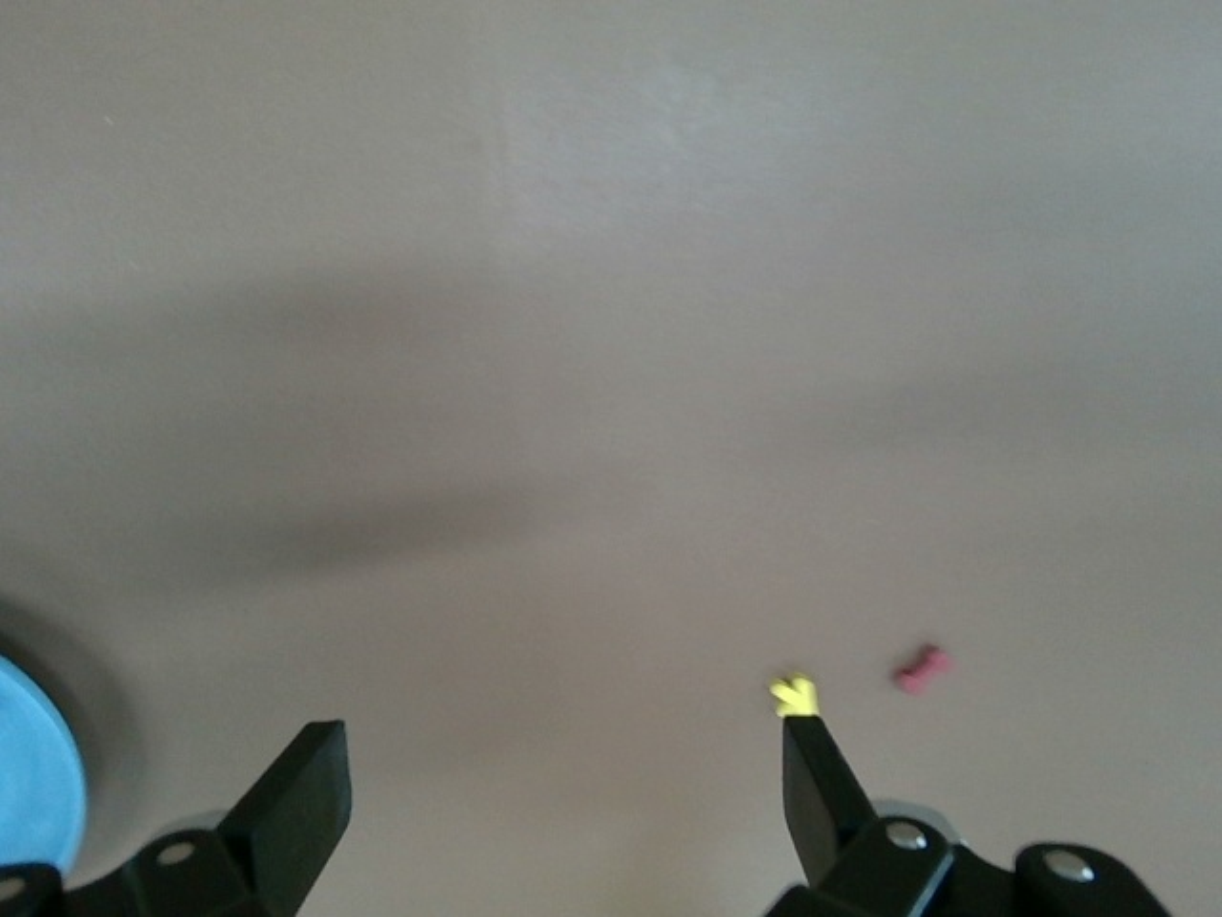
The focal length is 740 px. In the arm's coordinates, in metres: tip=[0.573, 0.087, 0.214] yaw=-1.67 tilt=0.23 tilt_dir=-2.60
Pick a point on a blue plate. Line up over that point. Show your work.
Blue plate: pixel (41, 755)
Spot straight below the gripper: (527, 454)
Error right in the picture ≈ -0.249 m
Error up in the picture ≈ -0.140 m
Picture right, in the arm's axes = (cos(yaw), sin(yaw)) = (cos(-1.67), sin(-1.67)) = (-0.099, -0.995)
Picture up, in the arm's axes = (-sin(yaw), cos(yaw)) = (0.995, -0.099)
Move = error right · picture right + error up · picture up = -0.249 · (-0.099, -0.995) + (-0.140) · (0.995, -0.099) = (-0.115, 0.262) m
Goal = tip + move = (0.573, 0.087) + (-0.115, 0.262) = (0.458, 0.349) m
Length of the move = √((-0.115)² + 0.262²) = 0.286 m
Lined up to begin with (within 0.02 m)? 0.286 ≥ 0.02, so no
